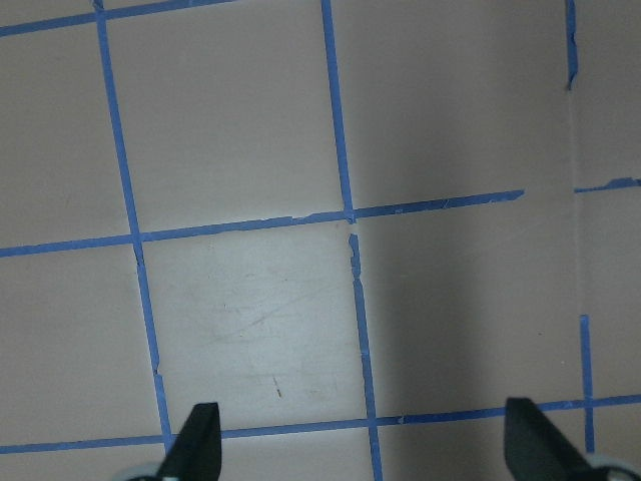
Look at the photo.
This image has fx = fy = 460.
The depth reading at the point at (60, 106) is 51.0 centimetres.
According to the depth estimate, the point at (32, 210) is 52.5 centimetres from the camera.
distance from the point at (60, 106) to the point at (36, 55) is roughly 6.0 centimetres
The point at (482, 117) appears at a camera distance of 48.7 centimetres.
